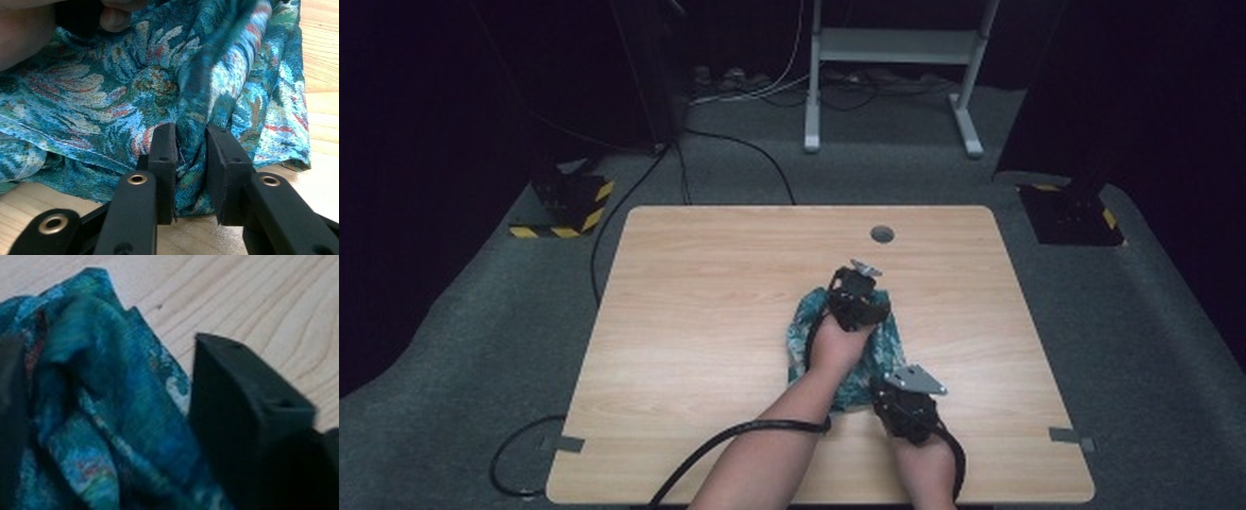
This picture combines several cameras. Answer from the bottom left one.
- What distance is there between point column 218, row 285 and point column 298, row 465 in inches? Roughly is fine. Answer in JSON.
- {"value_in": 4}
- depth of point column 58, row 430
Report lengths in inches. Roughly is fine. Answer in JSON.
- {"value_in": 4}
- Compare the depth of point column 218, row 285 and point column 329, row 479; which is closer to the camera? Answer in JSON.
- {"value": "point column 329, row 479"}
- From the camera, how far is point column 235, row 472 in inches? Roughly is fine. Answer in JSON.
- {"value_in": 3}
